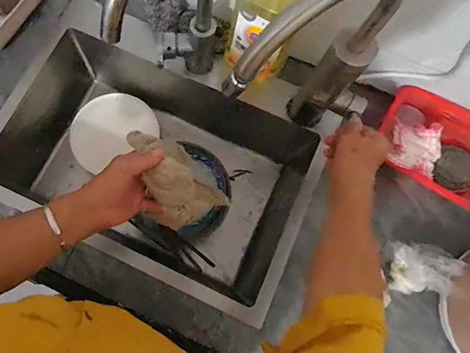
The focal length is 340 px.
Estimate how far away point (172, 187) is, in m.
0.44
